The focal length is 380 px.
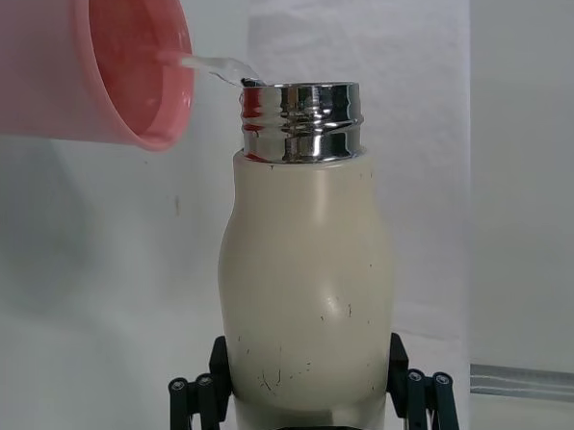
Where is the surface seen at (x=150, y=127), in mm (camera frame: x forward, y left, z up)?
(149, 53, 34)

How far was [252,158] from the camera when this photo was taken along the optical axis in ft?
0.40

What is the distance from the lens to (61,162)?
20.0 cm

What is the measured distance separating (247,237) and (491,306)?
2.348 feet

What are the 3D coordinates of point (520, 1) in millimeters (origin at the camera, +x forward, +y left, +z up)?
(724, -448, 411)

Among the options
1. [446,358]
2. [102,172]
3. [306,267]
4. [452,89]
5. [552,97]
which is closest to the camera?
[306,267]

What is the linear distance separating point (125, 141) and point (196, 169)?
24.3cm

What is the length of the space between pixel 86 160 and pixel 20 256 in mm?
66

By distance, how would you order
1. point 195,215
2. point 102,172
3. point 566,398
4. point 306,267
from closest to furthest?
point 306,267
point 102,172
point 195,215
point 566,398

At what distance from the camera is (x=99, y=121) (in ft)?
0.39

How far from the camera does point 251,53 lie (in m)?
0.57

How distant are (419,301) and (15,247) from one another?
447 mm

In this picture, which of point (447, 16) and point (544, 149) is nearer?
point (447, 16)

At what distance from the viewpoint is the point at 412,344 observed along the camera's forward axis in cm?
48.6

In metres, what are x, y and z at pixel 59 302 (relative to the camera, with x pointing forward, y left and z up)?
(0.199, 0.120, -0.046)

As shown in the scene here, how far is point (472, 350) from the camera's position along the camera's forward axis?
68.6 cm

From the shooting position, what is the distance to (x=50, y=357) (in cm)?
19.3

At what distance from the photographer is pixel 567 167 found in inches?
27.77

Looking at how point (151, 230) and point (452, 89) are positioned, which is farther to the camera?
point (452, 89)

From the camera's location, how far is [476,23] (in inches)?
29.43

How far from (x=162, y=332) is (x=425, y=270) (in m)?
0.34

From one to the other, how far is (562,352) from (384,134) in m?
0.54

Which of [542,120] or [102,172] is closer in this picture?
[102,172]
